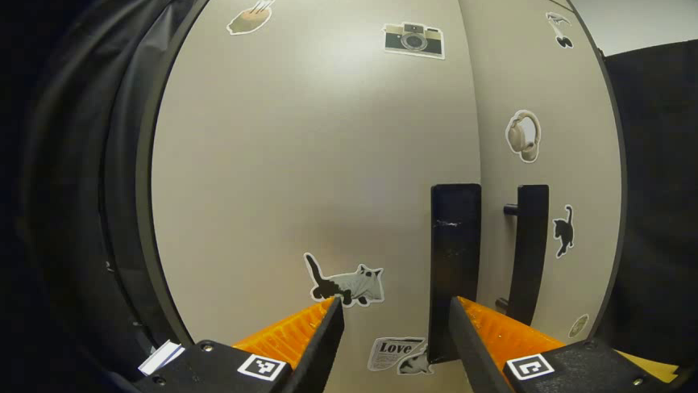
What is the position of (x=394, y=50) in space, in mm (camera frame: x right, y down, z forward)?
(32, -137, 180)

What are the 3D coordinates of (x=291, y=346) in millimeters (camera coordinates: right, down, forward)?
(-29, 74, 94)

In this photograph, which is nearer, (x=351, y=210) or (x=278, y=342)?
(x=278, y=342)

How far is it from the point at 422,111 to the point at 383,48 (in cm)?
7.3

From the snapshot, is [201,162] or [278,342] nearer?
[278,342]

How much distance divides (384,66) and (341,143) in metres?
0.080

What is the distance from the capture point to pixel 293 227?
187 mm

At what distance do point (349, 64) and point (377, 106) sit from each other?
48 millimetres

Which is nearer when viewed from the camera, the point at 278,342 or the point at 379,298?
the point at 278,342

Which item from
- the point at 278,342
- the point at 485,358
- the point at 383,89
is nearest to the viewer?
the point at 485,358

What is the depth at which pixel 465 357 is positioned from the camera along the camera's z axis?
9.1cm

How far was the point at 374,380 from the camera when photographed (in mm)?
191

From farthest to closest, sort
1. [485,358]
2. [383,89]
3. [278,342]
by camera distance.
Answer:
[383,89] > [278,342] > [485,358]

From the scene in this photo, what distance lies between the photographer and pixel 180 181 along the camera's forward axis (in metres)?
0.191

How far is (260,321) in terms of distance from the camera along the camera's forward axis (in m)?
0.193

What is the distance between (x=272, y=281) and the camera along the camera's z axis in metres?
0.190

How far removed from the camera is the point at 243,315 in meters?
0.193

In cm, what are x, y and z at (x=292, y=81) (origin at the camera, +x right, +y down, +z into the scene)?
(-4.9, -10.2, 18.4)

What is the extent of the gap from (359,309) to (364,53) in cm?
23.3

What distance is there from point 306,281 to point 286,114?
14.4 cm

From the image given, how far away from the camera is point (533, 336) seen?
0.250 ft

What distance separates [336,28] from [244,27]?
95 millimetres

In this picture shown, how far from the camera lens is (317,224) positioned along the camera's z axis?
18.6 cm
